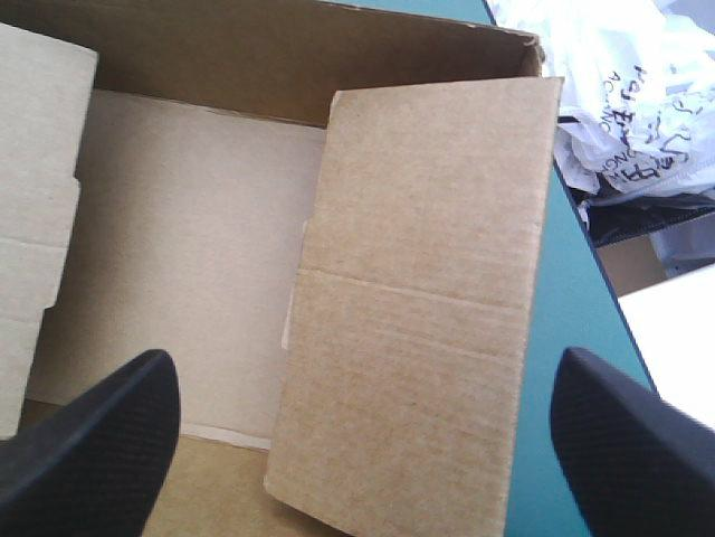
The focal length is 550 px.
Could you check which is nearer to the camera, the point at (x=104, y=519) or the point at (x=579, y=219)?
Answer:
point at (x=104, y=519)
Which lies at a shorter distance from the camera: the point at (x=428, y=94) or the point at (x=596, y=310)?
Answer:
point at (x=428, y=94)
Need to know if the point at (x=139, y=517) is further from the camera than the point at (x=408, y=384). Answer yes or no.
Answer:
No
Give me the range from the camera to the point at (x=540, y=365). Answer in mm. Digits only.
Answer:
293
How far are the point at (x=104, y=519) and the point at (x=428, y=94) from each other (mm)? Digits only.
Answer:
191
